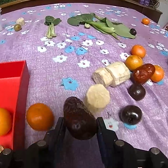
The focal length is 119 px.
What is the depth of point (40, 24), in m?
0.317
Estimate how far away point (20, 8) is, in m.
0.847
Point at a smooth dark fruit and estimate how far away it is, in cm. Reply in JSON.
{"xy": [79, 120], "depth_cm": 9.8}
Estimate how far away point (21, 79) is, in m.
0.141
